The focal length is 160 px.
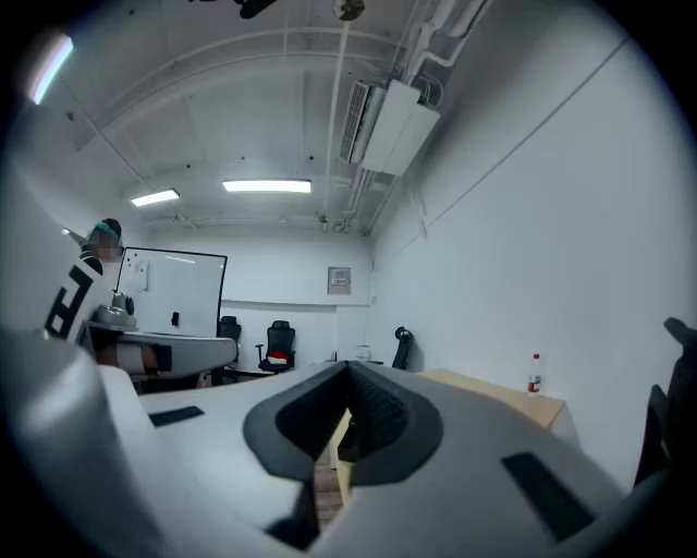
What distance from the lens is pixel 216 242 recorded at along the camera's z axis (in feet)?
10.391

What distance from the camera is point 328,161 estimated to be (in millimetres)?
1841

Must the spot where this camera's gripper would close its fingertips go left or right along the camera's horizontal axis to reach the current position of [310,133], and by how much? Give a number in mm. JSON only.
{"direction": "left", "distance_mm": 560}

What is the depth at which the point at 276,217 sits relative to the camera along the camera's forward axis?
3185mm

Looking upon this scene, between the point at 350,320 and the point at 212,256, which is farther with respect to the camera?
the point at 350,320

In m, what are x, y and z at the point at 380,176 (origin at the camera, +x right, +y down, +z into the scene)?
(0.491, -1.734, 2.443)

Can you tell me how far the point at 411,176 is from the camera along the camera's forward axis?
2130 mm

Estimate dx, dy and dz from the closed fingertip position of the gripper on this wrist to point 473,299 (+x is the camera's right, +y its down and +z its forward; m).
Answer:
(0.953, 0.095, 0.991)

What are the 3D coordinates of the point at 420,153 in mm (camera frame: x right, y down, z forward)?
(965, -1756, 1835)

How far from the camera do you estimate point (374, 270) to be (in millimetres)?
3539

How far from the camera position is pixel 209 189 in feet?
7.815

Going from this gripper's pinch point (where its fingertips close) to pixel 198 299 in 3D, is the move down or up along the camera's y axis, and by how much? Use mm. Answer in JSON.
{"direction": "down", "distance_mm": 125}

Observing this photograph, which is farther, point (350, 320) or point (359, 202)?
point (350, 320)

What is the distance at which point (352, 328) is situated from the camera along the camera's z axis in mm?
3355

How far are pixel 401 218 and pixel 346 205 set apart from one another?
1233mm

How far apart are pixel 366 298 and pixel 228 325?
116.44 inches

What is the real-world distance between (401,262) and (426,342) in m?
1.186

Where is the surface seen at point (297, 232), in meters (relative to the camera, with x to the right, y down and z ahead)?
(-1.221, -1.088, 3.584)

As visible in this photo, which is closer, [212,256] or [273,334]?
[212,256]

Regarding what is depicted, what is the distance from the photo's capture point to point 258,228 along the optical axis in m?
3.431

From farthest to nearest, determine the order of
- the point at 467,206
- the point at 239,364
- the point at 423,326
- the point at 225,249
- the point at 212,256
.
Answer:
the point at 225,249
the point at 239,364
the point at 423,326
the point at 212,256
the point at 467,206

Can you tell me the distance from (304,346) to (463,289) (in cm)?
298.6

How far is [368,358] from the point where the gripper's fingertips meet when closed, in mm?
3488

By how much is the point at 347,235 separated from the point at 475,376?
3.496 m

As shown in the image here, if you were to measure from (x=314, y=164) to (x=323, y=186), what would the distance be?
0.451 meters

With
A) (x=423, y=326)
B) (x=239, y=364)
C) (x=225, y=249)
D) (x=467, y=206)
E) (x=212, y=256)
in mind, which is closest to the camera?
(x=467, y=206)

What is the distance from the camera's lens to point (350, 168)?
2313 mm
